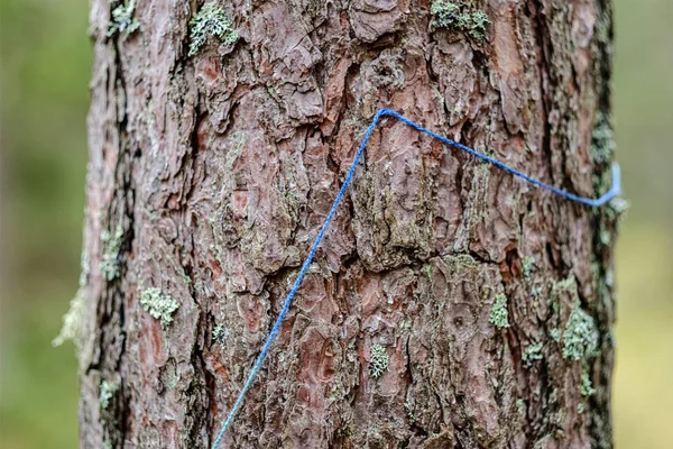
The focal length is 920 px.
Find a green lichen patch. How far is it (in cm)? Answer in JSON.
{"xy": [75, 310], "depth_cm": 53.1}
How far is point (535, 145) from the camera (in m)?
0.46
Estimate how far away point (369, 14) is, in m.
0.43
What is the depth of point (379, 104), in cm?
43.0
